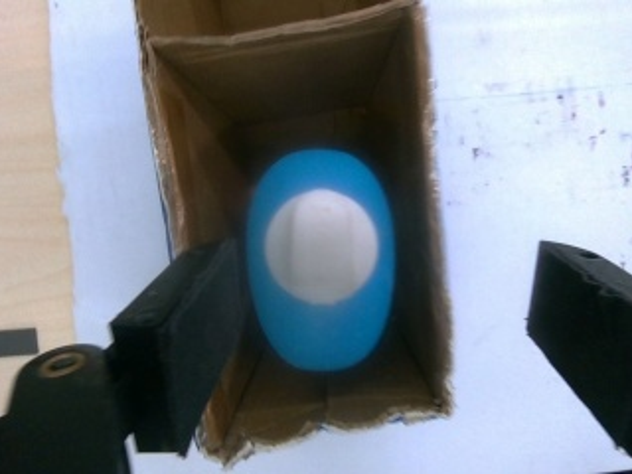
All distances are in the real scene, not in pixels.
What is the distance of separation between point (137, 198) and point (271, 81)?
0.548ft

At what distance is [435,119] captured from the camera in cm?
31.2

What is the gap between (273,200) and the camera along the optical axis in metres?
0.138

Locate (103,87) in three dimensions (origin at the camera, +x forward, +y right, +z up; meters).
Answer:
(0.323, -0.155, 0.109)

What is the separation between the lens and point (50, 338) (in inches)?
13.53

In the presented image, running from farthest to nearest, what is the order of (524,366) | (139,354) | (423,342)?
(524,366) → (423,342) → (139,354)

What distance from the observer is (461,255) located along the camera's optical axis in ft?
1.037

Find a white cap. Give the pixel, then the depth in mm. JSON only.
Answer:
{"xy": [320, 259], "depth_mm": 123}

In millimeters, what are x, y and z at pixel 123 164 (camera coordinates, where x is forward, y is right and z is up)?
(325, -142, 53)

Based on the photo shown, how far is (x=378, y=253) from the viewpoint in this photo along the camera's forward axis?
0.130 meters

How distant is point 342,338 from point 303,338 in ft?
0.043

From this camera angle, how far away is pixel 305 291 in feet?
0.411

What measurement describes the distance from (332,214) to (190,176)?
0.249 feet

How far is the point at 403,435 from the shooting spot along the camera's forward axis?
0.326 metres

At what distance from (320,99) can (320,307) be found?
0.565ft

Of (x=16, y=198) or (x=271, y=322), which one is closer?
(x=271, y=322)

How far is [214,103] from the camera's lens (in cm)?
22.8

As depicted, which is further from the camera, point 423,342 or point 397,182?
point 397,182
